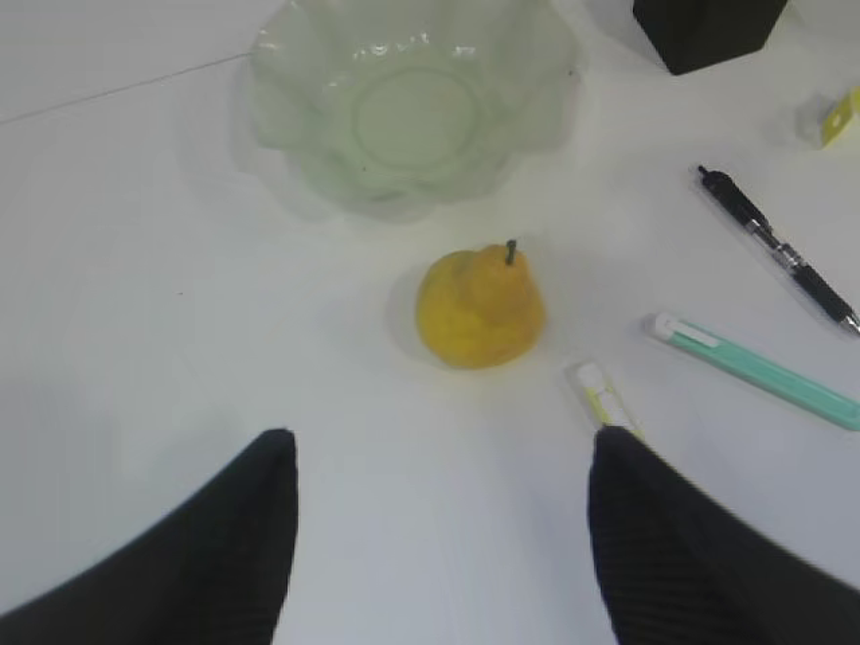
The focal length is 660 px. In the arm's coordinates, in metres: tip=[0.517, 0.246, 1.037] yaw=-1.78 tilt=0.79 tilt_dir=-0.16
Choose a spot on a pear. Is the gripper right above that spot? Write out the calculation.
Pear: at (480, 309)
Going straight down, the gripper lands at: (456, 559)
Offset right in the image ≈ 0.014 m
Offset up in the image ≈ 0.121 m
Image right, in the arm's axes = (cos(yaw), sin(yaw)) = (cos(-1.78), sin(-1.78)) = (-0.208, -0.978)
Image up, in the arm's axes = (-sin(yaw), cos(yaw)) = (0.978, -0.208)
Move = offset right × image right + offset up × image up = 0.014 × (-0.208, -0.978) + 0.121 × (0.978, -0.208) = (0.115, -0.039) m
Target = tip + move = (0.517, 0.246) + (0.115, -0.039) = (0.632, 0.207) m
Distance to move = √(0.115² + (-0.039)²) = 0.121 m
Lined up (within 0.02 m)? 0.121 ≥ 0.02, so no
